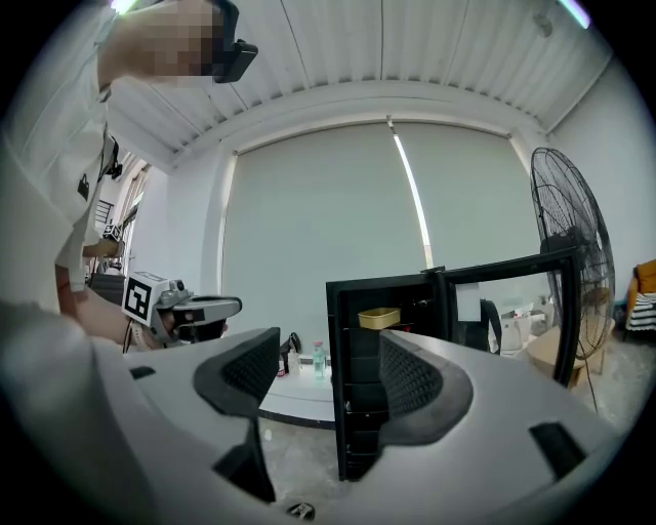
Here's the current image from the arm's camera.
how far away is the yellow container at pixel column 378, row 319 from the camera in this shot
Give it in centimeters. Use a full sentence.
The yellow container at pixel column 378, row 319 appears at a camera distance of 48.9 cm.
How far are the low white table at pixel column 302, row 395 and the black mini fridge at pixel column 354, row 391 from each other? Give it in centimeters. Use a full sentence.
The straight-line distance between the low white table at pixel column 302, row 395 and the black mini fridge at pixel column 354, row 391 is 41.2 cm.
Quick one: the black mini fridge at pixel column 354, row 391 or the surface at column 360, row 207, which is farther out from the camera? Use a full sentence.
Of the two, the surface at column 360, row 207 and the black mini fridge at pixel column 354, row 391, the farther is the surface at column 360, row 207.
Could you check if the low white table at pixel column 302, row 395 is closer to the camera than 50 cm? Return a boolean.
False
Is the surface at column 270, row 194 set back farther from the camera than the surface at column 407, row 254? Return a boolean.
True
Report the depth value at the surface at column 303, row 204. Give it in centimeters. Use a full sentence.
Relative to the camera, the surface at column 303, row 204 sits at a depth of 122.3 cm.
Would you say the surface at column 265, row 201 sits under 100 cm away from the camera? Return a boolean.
False
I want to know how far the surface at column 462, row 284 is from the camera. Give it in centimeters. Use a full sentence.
From the look of it, the surface at column 462, row 284 is 36.2 cm from the camera.
